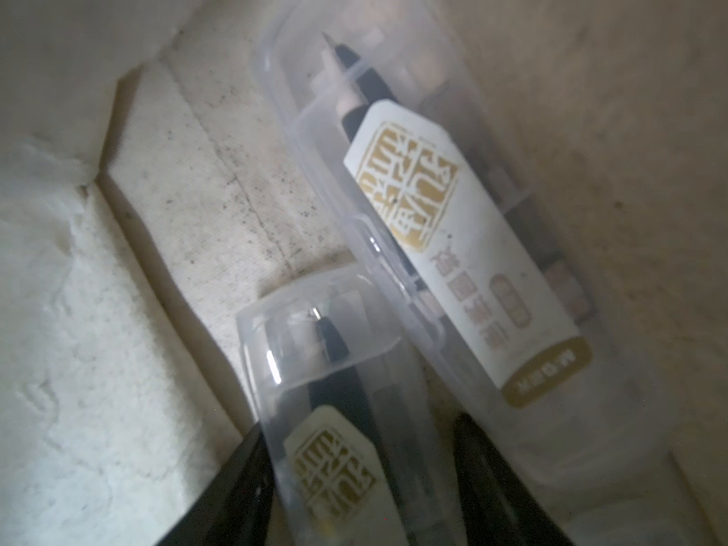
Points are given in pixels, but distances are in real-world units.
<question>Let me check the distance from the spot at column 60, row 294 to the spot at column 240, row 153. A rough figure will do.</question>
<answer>Looks like 6 centimetres.</answer>
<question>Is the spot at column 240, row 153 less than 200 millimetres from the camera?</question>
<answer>Yes.</answer>
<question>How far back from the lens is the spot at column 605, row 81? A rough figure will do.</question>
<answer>8 centimetres from the camera.</answer>
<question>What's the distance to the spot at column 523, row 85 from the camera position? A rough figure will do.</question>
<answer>Its depth is about 8 centimetres.</answer>
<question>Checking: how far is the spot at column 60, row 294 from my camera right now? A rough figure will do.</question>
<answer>Looks like 9 centimetres.</answer>
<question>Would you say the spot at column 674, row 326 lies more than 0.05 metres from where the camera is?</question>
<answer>Yes.</answer>
